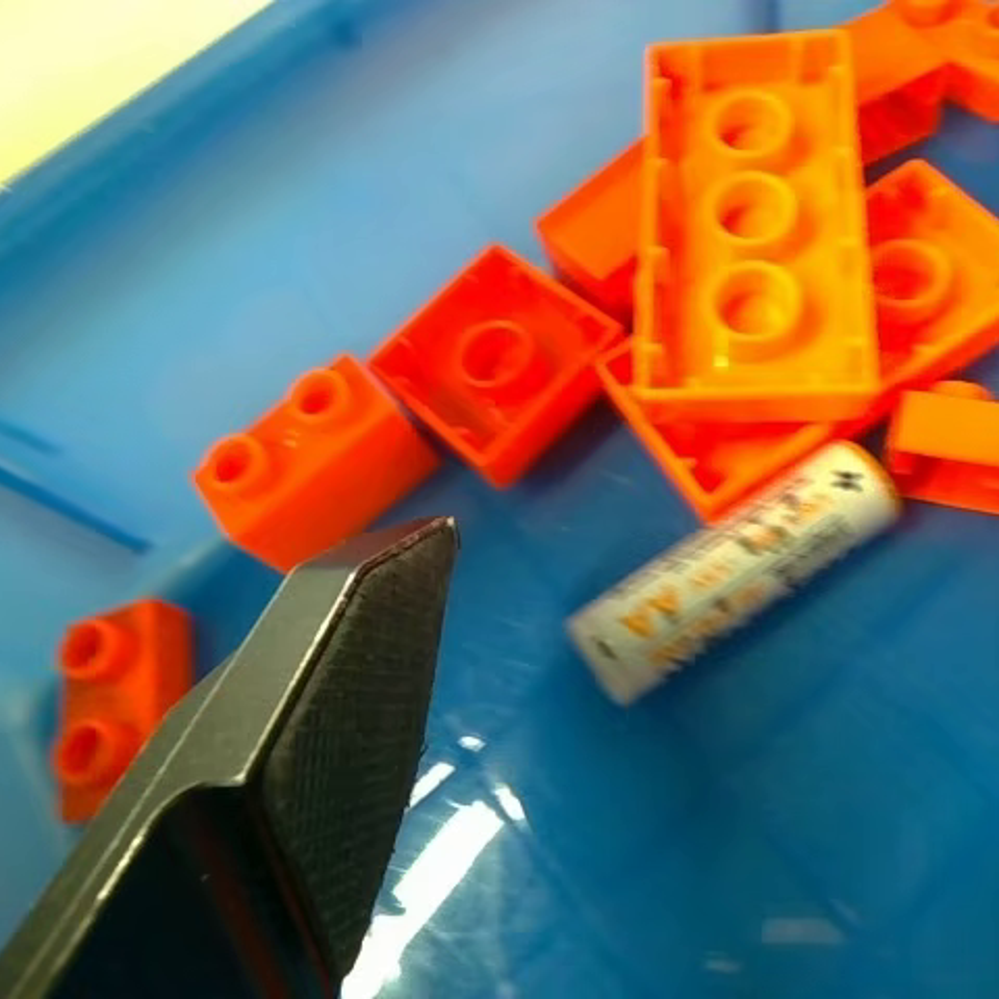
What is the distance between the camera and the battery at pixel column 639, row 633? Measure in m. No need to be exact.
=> Its depth is about 0.12 meters.
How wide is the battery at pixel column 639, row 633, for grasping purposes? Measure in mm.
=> About 14 millimeters across.
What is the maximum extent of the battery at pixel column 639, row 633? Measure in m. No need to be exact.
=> 0.05 meters, roughly.
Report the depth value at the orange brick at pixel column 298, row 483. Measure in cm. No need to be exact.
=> Its depth is about 13 centimeters.
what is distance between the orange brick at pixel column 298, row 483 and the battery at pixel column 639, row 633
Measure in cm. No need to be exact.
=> 6 centimeters
